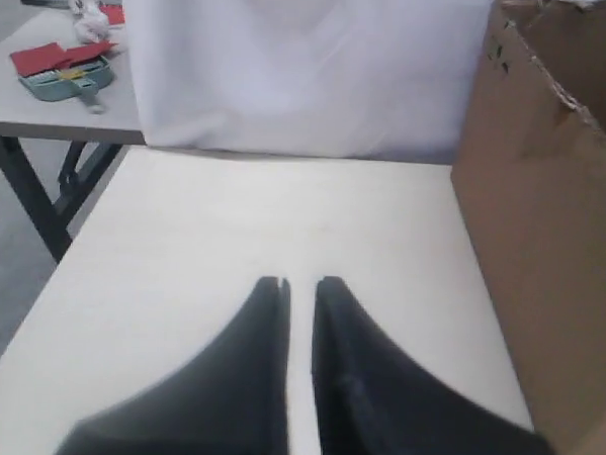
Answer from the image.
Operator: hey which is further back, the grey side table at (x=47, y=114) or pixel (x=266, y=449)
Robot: The grey side table at (x=47, y=114) is more distant.
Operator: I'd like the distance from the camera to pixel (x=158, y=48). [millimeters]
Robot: Pixel (x=158, y=48) sits about 532 millimeters away.
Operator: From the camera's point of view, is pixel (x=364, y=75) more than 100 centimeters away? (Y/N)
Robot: N
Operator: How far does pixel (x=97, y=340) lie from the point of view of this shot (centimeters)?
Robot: Looks like 45.3 centimeters.
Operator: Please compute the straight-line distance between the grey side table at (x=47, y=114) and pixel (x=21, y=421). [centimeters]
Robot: About 56.2 centimeters apart.
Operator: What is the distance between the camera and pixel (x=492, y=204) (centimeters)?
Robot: The camera is 45.5 centimeters from pixel (x=492, y=204).
